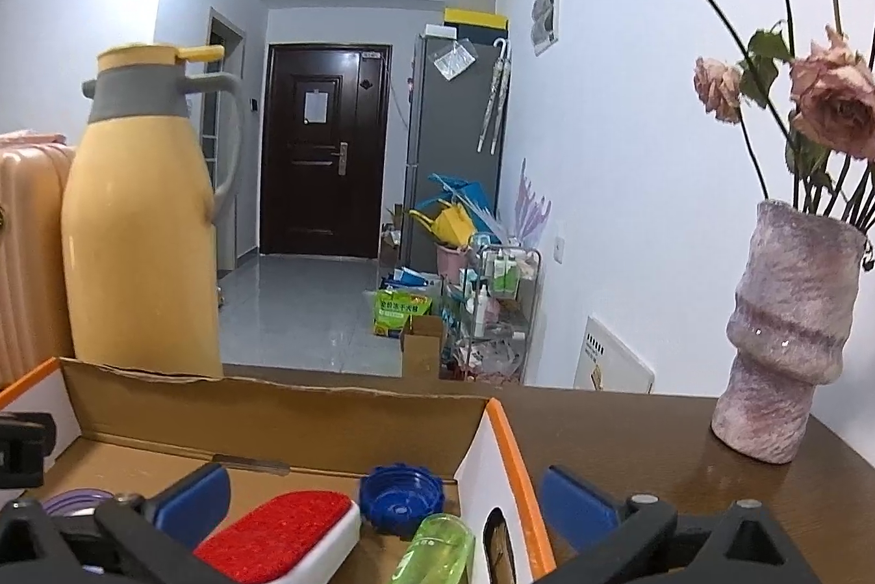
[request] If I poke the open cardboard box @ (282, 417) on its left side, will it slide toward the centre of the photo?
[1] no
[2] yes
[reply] 2
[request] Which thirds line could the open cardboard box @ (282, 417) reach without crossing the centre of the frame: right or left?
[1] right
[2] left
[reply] 2
